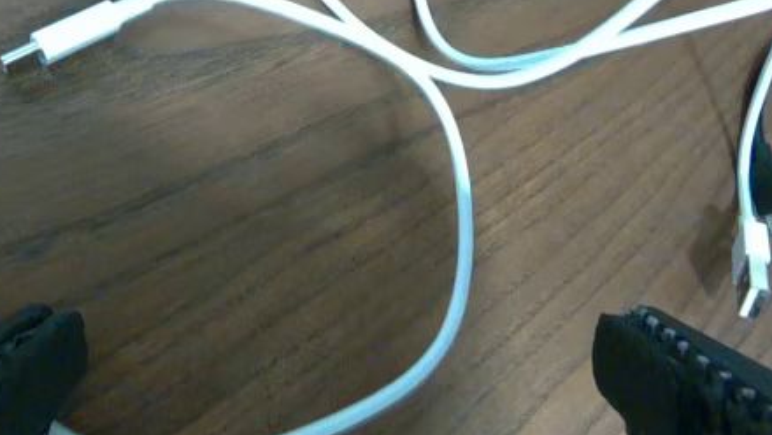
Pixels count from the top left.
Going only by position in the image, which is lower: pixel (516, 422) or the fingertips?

Pixel (516, 422).

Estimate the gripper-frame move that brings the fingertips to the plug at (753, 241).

Right by 11.8 centimeters, then down by 2.5 centimeters, then forward by 6.2 centimeters.

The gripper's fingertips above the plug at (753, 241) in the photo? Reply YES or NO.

NO.

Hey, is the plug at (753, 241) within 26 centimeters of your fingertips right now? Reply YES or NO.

YES.

